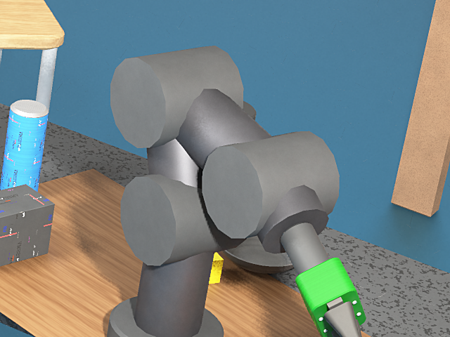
- Estimate, in the real 3D scene, the distance from the can at [24, 144] to the point at [246, 131]. Reply in plain English.
- Around 1.7 ft, point to point.
- Give me the range from the camera to the point at [249, 90]. Reply in plain English.
- 15.9 ft from the camera.
- I'd like the distance from the camera to the point at [41, 107]. Reply in plain English.
- About 8.9 ft from the camera.
